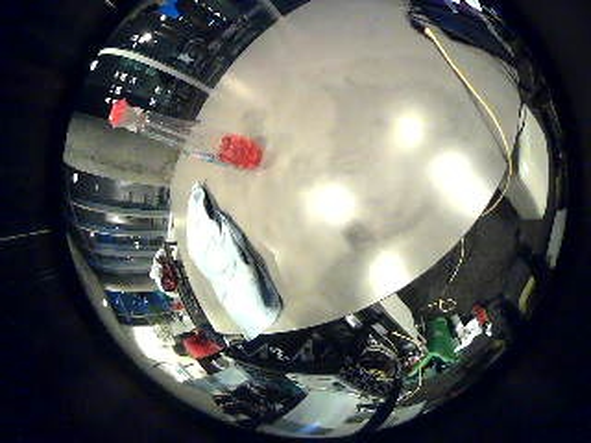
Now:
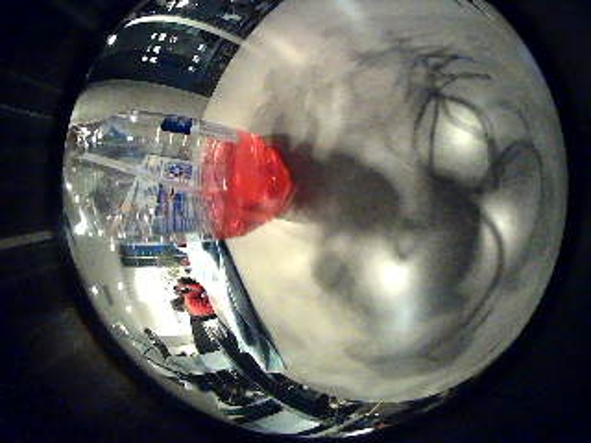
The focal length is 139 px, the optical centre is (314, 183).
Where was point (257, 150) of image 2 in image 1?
[248, 141]
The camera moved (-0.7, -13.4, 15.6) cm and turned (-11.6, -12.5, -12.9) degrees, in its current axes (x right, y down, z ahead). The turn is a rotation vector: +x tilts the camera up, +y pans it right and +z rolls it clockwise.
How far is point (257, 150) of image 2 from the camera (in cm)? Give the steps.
Match in image 1: (248, 141)
Lens distortion: too large to triangulate
Depth ≈ 9.6 cm
